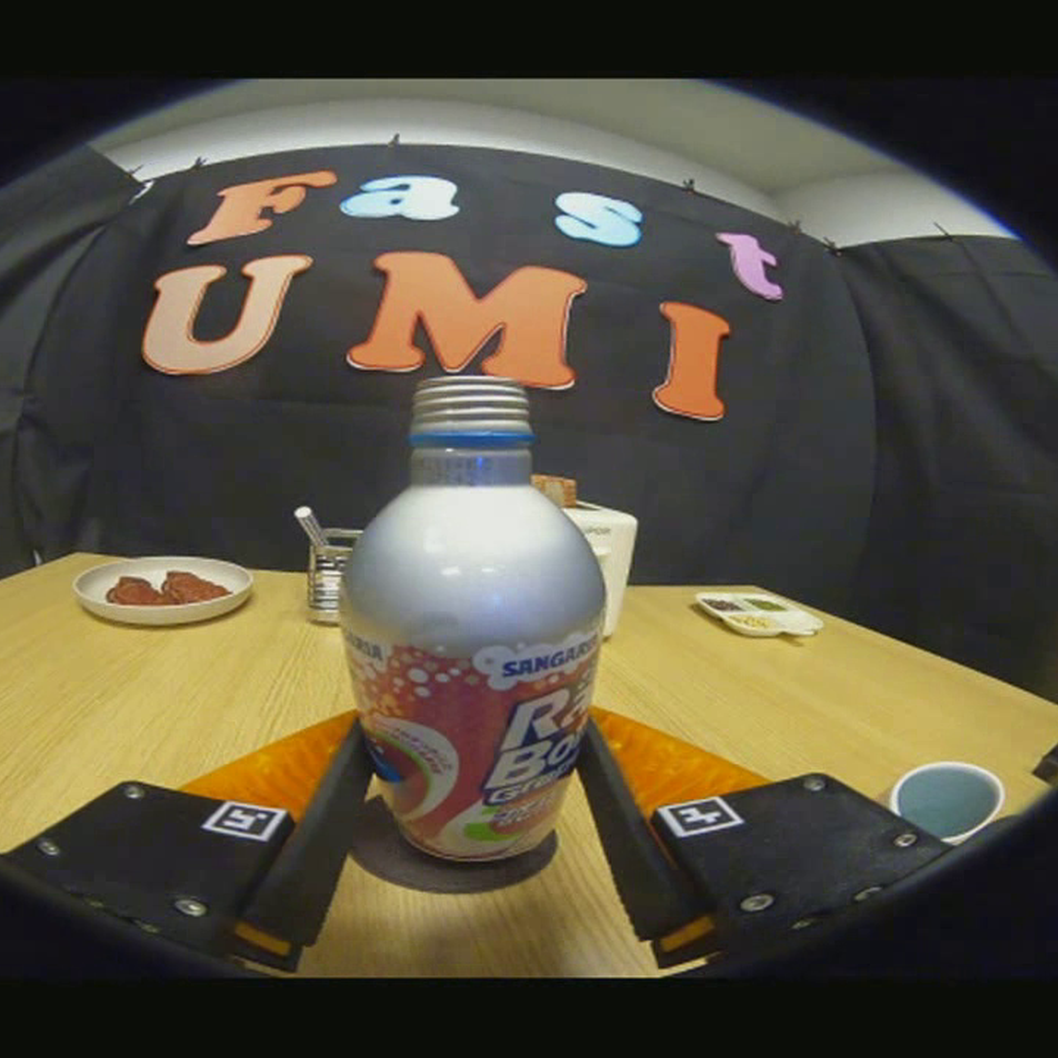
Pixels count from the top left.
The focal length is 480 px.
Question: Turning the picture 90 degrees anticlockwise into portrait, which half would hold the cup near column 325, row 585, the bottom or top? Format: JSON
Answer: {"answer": "bottom"}

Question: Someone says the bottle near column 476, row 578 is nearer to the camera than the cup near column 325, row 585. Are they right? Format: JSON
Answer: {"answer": "yes"}

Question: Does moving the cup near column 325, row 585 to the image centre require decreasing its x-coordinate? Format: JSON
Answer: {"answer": "no"}

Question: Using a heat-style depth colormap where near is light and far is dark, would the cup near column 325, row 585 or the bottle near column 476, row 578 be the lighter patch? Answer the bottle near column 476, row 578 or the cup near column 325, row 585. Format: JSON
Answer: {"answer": "the bottle"}

